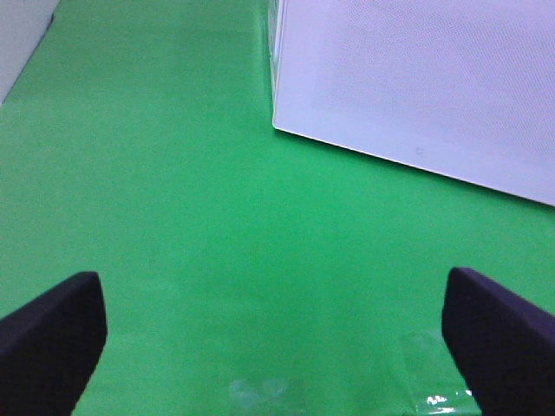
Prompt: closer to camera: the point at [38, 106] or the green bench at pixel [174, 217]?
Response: the green bench at pixel [174, 217]

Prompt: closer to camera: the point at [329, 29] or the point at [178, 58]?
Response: the point at [329, 29]

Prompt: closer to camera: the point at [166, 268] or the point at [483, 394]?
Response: the point at [483, 394]

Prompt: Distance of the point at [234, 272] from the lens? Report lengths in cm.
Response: 39.7 cm

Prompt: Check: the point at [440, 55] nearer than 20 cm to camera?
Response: no

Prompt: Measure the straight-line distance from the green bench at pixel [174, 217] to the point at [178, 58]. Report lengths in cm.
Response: 28.8 cm

